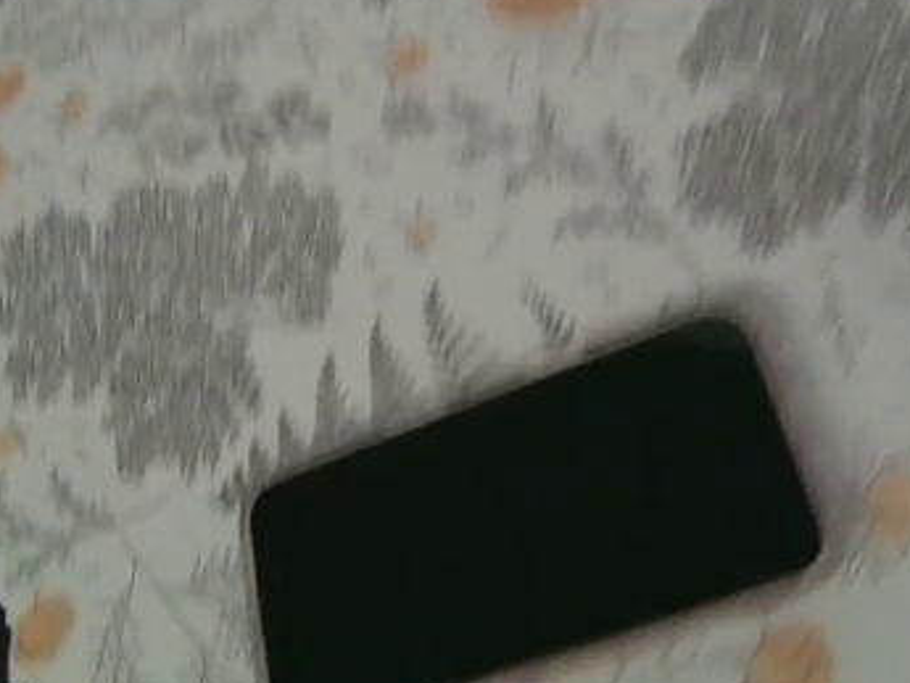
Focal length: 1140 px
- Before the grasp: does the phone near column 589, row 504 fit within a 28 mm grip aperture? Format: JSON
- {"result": false}
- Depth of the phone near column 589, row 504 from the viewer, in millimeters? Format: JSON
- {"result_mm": 276}
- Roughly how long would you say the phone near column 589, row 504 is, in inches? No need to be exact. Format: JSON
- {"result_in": 6}
